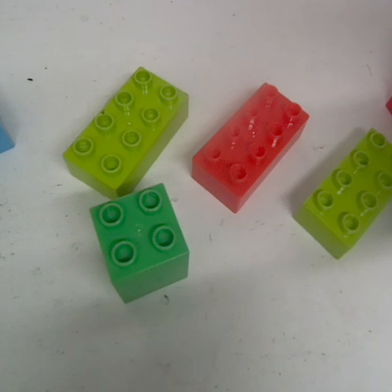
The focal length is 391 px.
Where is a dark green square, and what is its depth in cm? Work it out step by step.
Position in the image: (141, 241)
Opposite edges: (105, 256), (180, 229)
Apparent size = √((180 - 105)² + (256 - 229)²) = 80 px
Physical size ≈ 3.0 cm
Distance = focal length × physical size / apparent size = 391 × 3.0 / 80 = 14.7 cm
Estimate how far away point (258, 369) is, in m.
0.179
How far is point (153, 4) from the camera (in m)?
0.256
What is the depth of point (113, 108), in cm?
19.9
